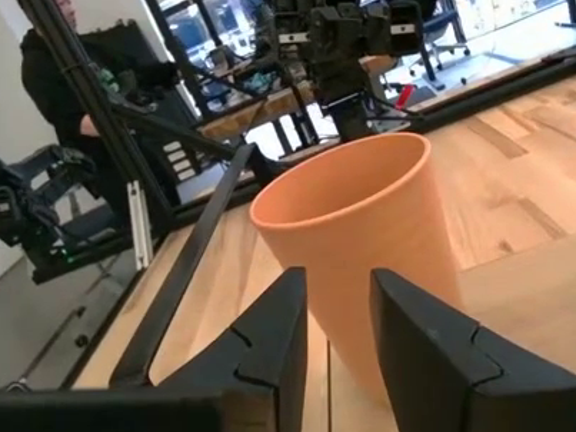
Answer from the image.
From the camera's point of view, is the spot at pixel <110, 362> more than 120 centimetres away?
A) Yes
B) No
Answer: B) No
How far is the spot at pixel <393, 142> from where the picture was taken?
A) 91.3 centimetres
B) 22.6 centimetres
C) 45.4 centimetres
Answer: B) 22.6 centimetres
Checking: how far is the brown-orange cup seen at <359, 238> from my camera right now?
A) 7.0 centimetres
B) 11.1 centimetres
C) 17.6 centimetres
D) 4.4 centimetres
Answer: C) 17.6 centimetres
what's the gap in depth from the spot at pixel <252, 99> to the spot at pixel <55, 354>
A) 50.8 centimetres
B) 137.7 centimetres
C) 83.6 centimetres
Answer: C) 83.6 centimetres
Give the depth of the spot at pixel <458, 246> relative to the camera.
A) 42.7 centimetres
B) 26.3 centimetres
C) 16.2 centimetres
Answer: A) 42.7 centimetres
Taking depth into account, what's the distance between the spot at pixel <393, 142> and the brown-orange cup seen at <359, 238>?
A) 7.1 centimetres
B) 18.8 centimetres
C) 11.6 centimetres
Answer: A) 7.1 centimetres
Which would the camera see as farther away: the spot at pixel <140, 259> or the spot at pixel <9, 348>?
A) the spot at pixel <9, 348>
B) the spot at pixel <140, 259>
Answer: A) the spot at pixel <9, 348>
